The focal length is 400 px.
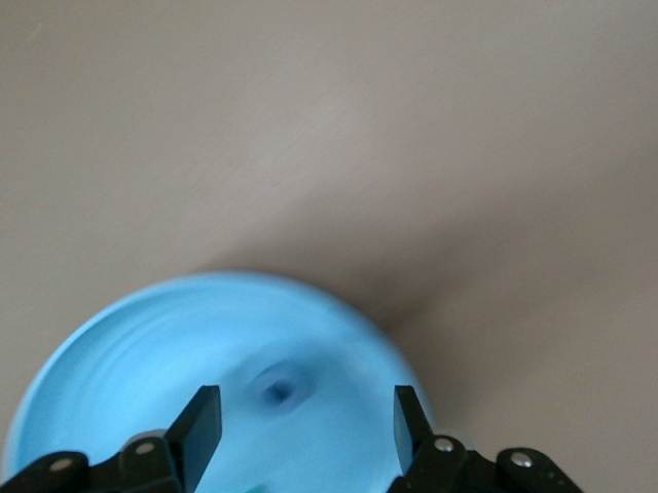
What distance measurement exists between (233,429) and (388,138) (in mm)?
168

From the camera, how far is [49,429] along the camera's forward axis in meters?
0.187

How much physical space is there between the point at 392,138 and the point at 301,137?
4.6 cm

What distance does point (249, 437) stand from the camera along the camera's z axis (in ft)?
0.662

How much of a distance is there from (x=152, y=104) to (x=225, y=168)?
0.047 m

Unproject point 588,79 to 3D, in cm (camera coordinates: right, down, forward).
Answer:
(13.3, -8.9, 20.5)

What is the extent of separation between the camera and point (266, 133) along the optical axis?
199mm

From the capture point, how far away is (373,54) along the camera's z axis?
7.83 inches

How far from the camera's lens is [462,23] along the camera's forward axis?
19.9cm

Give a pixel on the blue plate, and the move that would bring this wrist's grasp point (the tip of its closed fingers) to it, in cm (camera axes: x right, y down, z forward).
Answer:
[236,380], offset (-3.8, 0.3, 3.6)

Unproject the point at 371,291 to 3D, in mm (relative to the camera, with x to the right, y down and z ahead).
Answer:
(21, 21, 208)

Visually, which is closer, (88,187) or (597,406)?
(88,187)

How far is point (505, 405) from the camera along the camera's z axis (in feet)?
0.711

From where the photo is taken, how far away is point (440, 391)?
214mm

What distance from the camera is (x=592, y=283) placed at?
213 mm

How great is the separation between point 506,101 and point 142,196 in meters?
0.191
